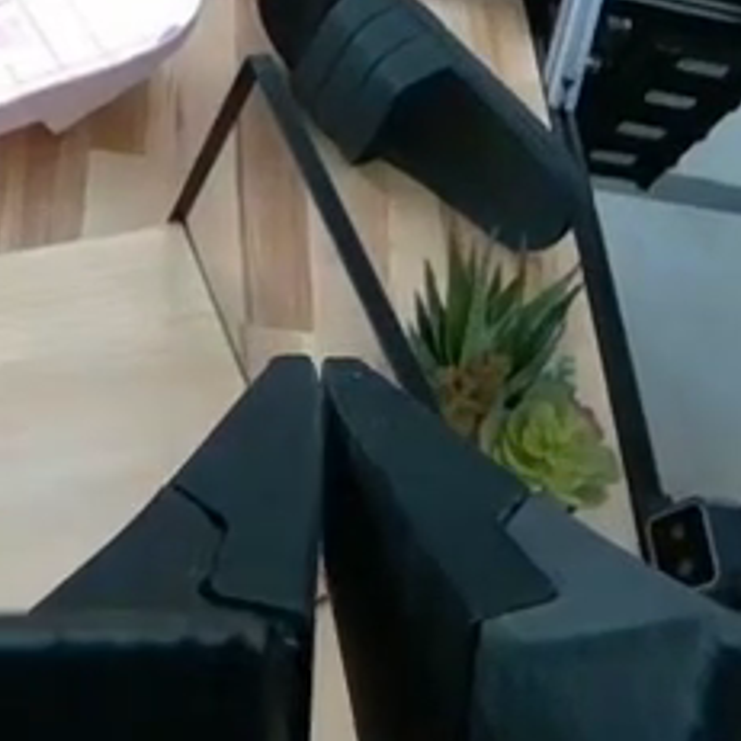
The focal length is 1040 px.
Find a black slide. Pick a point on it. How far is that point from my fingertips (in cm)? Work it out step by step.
Where the fingertips would meet: at (338, 412), depth ≈ 11.0 cm
Black slide: at (408, 104), depth ≈ 60.5 cm
Forward = object depth - fingertip depth = 60.5 - 11.0 = 49.5 cm
Right of the fingertips ≈ 8.7 cm
Down from the fingertips ≈ -9.2 cm
Distance = sqrt(forward^2 + right^2 + down^2) = sqrt(49.5^2 + 8.7^2 + (-9.2)^2) = 51.1 cm
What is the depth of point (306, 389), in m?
0.10
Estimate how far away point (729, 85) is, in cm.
86.9
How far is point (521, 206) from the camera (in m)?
0.62
